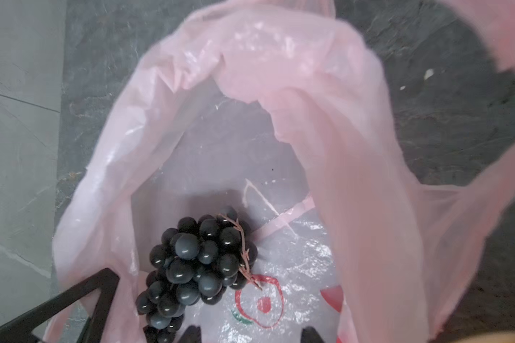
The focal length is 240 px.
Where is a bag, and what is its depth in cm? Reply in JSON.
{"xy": [194, 151], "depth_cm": 26.1}
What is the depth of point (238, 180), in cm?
23.6
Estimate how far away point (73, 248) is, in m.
0.176
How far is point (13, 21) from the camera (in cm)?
39.5
